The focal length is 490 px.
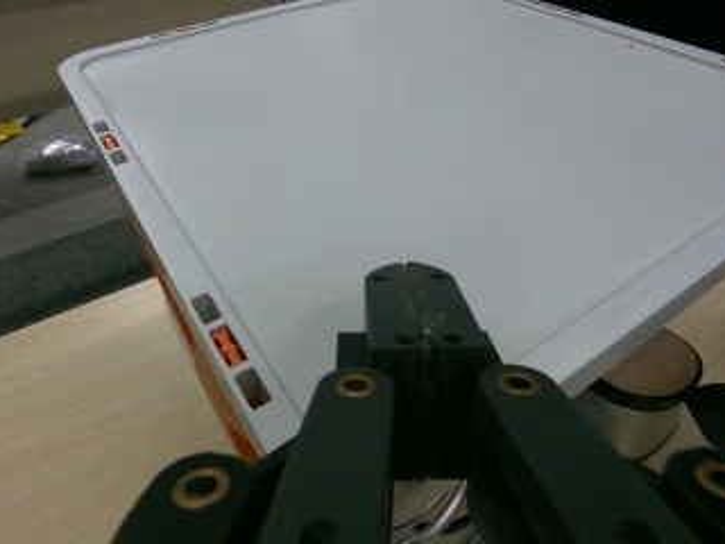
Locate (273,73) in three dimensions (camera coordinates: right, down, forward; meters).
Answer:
(-0.040, -0.089, 0.221)

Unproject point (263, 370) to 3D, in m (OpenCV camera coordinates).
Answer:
(-0.018, 0.018, 0.090)

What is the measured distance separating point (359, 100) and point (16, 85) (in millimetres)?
1422

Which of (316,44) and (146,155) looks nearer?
(146,155)

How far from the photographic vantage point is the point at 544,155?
0.17 m

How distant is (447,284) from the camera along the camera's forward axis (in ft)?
0.31

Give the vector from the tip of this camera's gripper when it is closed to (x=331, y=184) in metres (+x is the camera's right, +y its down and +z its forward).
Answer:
(-0.020, -0.036, 0.048)

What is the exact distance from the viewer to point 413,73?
8.60 inches

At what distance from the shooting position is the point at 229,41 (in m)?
0.25

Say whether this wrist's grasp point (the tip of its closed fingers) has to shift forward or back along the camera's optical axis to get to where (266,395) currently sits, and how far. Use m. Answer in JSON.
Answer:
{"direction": "back", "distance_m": 0.025}

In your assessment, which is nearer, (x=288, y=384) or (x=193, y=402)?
(x=288, y=384)

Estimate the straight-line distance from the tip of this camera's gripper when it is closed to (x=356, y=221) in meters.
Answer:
0.04

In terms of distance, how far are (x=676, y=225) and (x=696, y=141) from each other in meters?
0.06

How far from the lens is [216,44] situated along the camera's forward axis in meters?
0.25

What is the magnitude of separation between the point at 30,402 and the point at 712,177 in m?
0.36

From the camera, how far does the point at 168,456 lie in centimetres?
27.1

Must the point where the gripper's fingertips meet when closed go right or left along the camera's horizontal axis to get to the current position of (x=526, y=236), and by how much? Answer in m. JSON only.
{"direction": "right", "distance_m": 0.033}

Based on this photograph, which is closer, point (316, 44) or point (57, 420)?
point (316, 44)

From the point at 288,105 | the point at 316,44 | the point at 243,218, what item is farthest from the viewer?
the point at 316,44

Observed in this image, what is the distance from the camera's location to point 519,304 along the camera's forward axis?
103 millimetres

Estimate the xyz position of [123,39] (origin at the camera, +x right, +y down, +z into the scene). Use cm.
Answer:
(-63.6, -61.8, 130.3)

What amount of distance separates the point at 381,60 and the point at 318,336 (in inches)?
6.85

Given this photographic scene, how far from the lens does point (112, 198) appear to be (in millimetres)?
1602

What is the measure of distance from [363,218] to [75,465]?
23.6 centimetres

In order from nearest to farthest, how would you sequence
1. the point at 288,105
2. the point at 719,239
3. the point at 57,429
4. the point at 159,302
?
the point at 719,239, the point at 288,105, the point at 57,429, the point at 159,302

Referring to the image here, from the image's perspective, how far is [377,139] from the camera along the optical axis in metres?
0.18

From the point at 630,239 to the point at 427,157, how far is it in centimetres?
7.3
